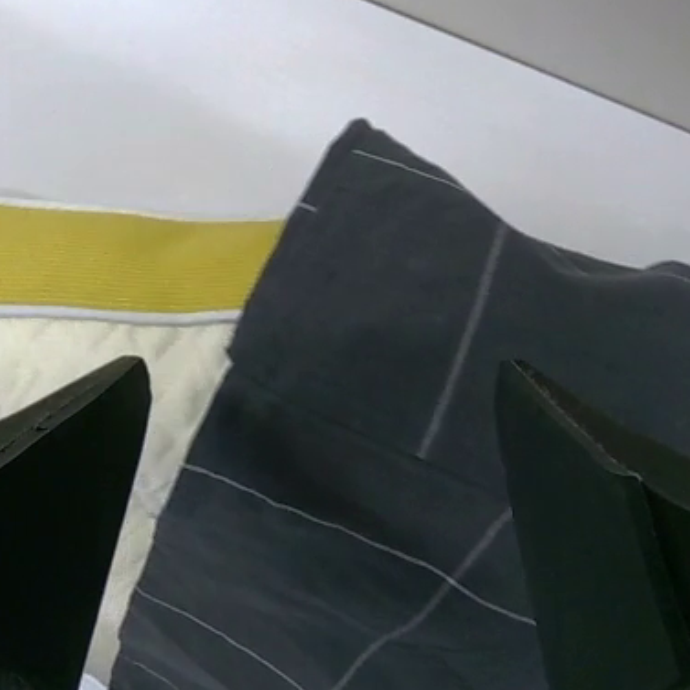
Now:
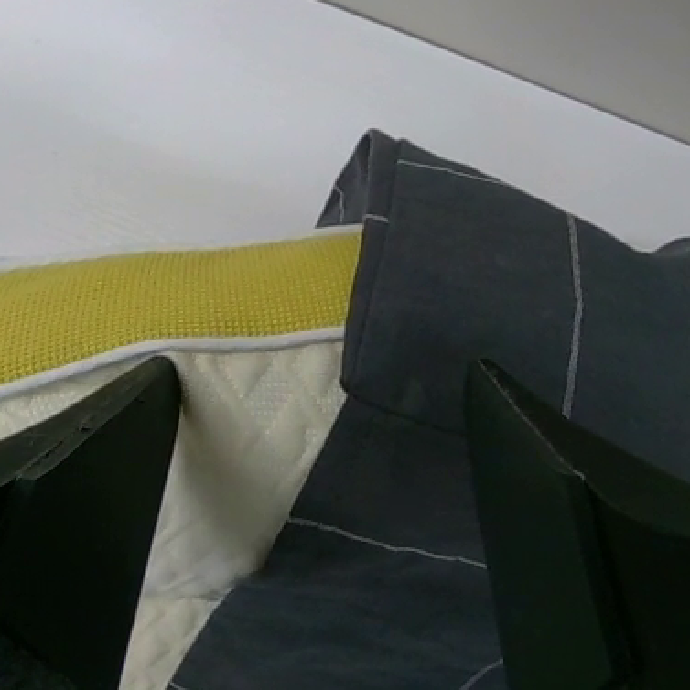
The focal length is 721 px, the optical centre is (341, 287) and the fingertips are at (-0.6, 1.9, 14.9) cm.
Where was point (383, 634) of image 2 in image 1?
[286, 583]
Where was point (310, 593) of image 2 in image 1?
[215, 534]
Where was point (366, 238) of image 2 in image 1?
[289, 226]
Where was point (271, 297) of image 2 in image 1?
[205, 275]
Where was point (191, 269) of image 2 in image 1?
[153, 238]
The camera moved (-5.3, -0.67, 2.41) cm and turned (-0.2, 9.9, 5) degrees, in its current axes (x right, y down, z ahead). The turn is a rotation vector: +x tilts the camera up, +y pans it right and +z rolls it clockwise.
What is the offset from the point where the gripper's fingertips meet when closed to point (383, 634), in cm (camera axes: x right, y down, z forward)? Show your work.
Same point in image 1: (286, 583)
Lens distortion: small
Corrected for the turn = (286, 583) rotated by (0.2, -9.9, -5) degrees = (185, 597)
Parallax in x = 185 - 383 = -198 px
Pixels from centre = 185 - 341 = -156 px
Depth = (focal length * move right - pixels from centre * move ahead) / parallax = (721 * (-5.3) - (-156) * 2.41) / (-198) = (-3821.3 - (-375.96)) / (-198) = -3445.34 / (-198) = 17.4 cm
Right of the camera = (x - centre x) * depth / focal length = (383 - 341) * 17.4 / 721 = 1.0 cm
Down from the camera = (y - centre y) * depth / focal length = (634 - 287) * 17.4 / 721 = 8.4 cm
From the fingertips = (right, down, depth) - fingertips = (1.0, 8.4, 17.4) - (-0.6, 1.9, 14.9) = (1.6, 6.5, 2.5) cm
Between the fingers? no
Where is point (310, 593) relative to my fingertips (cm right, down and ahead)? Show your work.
Same point in image 1: (215, 534)
Lens distortion: small
Corrected for the turn = (215, 534) rotated by (0.2, -9.9, -5) degrees = (105, 558)
Parallax in x = 105 - 310 = -205 px
Pixels from centre = 105 - 341 = -236 px
Depth = (focal length * move right - pixels from centre * move ahead) / parallax = (721 * (-5.3) - (-236) * 2.41) / (-205) = (-3821.3 - (-568.76)) / (-205) = -3252.54 / (-205) = 15.9 cm
Right of the camera = (x - centre x) * depth / focal length = (310 - 341) * 15.9 / 721 = -0.7 cm
Down from the camera = (y - centre y) * depth / focal length = (593 - 287) * 15.9 / 721 = 6.7 cm
From the fingertips = (right, down, depth) - fingertips = (-0.7, 6.7, 15.9) - (-0.6, 1.9, 14.9) = (-0.1, 4.8, 1.0) cm
Between the fingers? no
